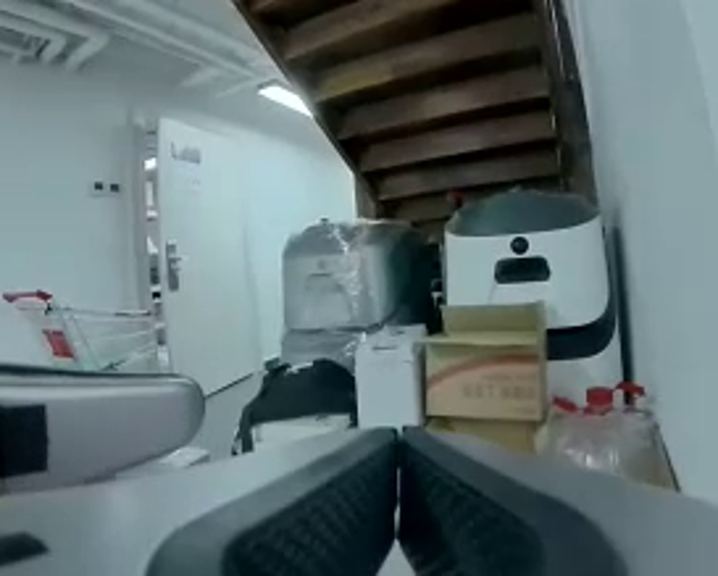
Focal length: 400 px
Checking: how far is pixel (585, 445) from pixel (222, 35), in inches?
103.5 in.
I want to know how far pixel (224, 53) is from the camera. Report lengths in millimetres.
2295 mm.
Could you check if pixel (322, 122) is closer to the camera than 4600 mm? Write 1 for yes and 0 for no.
1
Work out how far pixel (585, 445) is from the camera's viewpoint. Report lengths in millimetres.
780 mm.
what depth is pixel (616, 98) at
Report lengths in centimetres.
91.2 cm.
